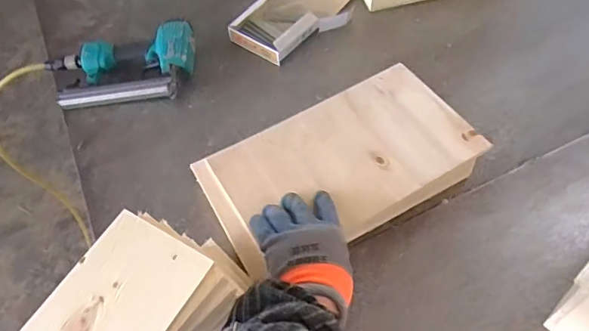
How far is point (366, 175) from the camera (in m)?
0.65
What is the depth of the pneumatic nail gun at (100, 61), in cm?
84.6
